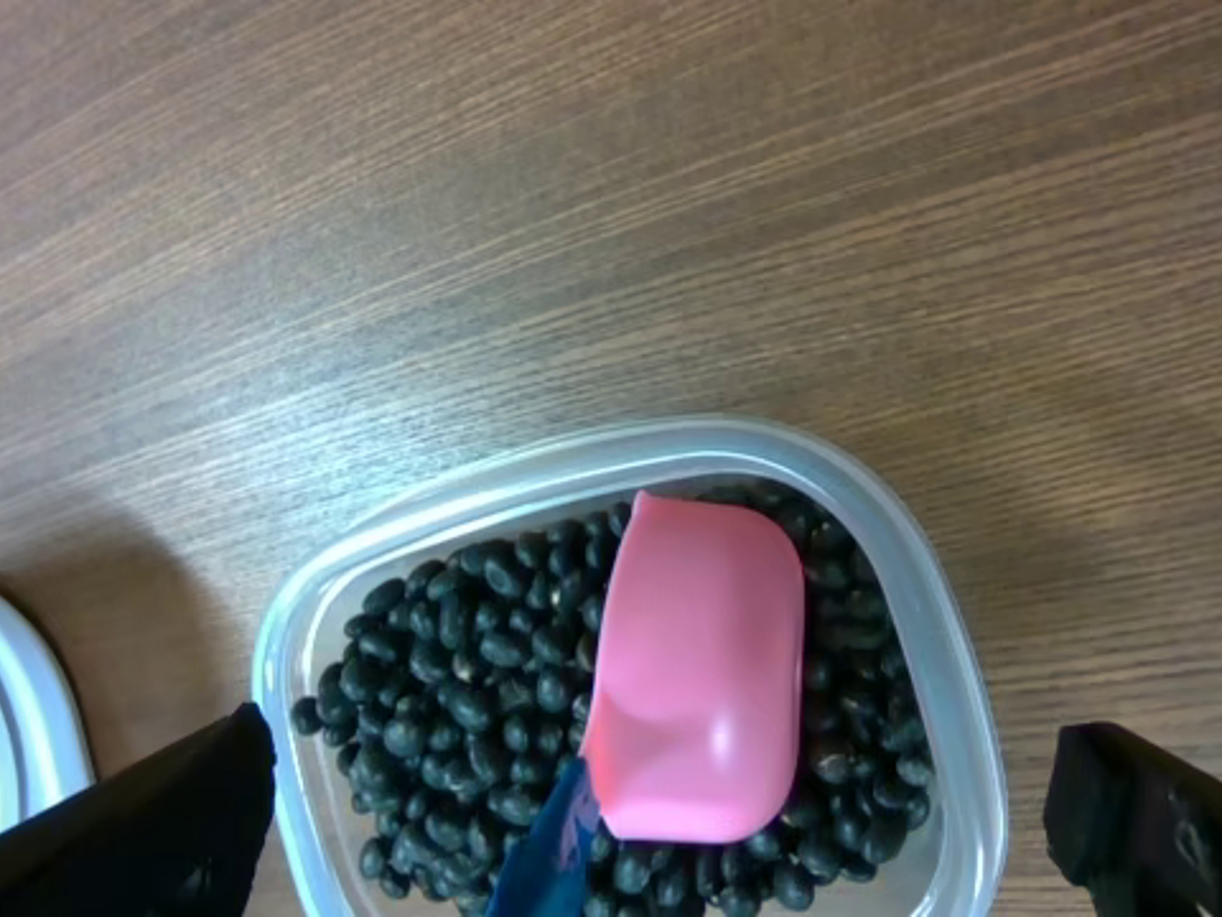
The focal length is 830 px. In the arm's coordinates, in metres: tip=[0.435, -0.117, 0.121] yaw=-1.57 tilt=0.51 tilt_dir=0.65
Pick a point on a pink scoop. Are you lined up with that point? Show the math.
Pink scoop: pixel (696, 691)
Spot straight below the gripper: (797, 615)
Gap right in the image ≈ -0.016 m
Gap up in the image ≈ -0.012 m
Image right, in the arm's axes = (cos(yaw), sin(yaw)) = (cos(-1.57), sin(-1.57)) = (0.001, -1.000)
Image up, in the arm's axes = (-sin(yaw), cos(yaw)) = (1.000, 0.001)
Move = gap right × image right + gap up × image up = -0.016 × (0.001, -1.000) + (-0.012) × (1.000, 0.001) = (-0.012, 0.016) m
New position = tip + move = (0.435, -0.117) + (-0.012, 0.016) = (0.423, -0.101) m
Distance to move = √((-0.012)² + 0.016²) = 0.02000 m
Lined up (within 0.02 m)? 0.02000 ≥ 0.02, so no
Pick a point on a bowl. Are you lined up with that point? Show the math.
Bowl: pixel (673, 457)
Spot straight below the gripper: (797, 615)
Gap right in the image ≈ -0.021 m
Gap up in the image ≈ 0.033 m
Image right, in the arm's axes = (cos(yaw), sin(yaw)) = (cos(-1.57), sin(-1.57)) = (0.001, -1.000)
Image up, in the arm's axes = (-sin(yaw), cos(yaw)) = (1.000, 0.001)
Move = gap right × image right + gap up × image up = -0.021 × (0.001, -1.000) + 0.033 × (1.000, 0.001) = (0.033, 0.021) m
New position = tip + move = (0.435, -0.117) + (0.033, 0.021) = (0.468, -0.096) m
Distance to move = √(0.033² + 0.021²) = 0.039 m
Lined up (within 0.02 m)? 0.039 ≥ 0.02, so no
